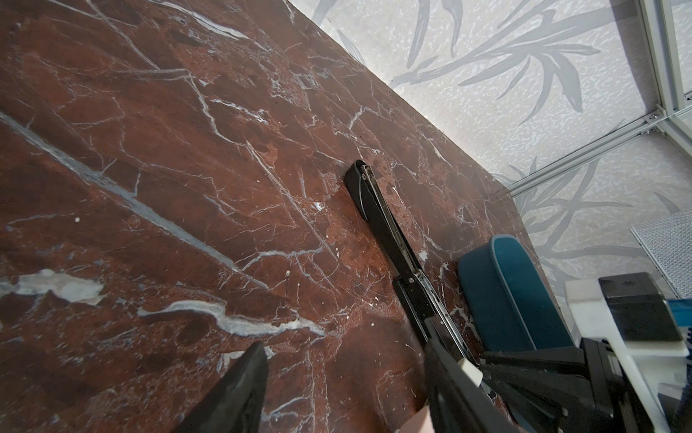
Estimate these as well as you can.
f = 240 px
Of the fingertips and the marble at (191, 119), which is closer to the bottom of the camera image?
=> the fingertips
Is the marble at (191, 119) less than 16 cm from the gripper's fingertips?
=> no
